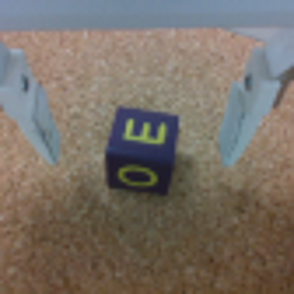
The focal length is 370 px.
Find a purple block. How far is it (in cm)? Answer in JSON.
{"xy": [141, 148], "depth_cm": 19.0}
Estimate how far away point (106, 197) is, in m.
0.210
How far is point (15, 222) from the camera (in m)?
0.197
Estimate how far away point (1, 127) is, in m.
0.234
